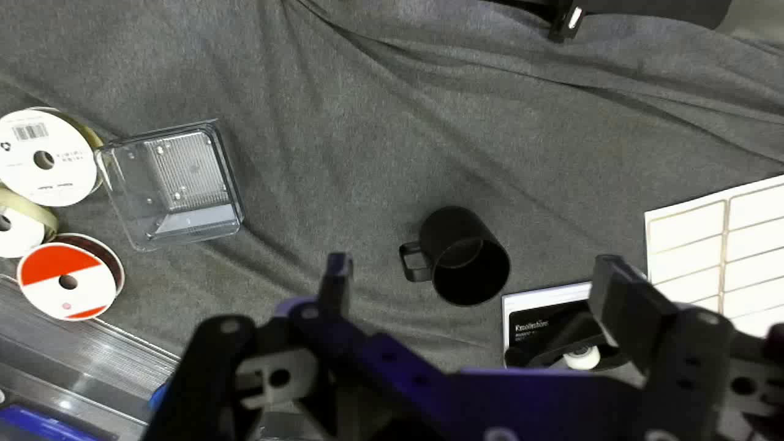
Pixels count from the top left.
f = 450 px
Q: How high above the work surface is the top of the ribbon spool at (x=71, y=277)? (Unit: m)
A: 0.029m
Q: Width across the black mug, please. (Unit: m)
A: 0.114m
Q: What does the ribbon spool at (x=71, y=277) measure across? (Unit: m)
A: 0.103m
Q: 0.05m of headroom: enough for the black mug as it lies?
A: Nope
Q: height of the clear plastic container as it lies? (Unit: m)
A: 0.076m
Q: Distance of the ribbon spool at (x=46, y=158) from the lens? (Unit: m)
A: 0.460m
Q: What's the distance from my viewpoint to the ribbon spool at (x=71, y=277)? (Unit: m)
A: 0.502m
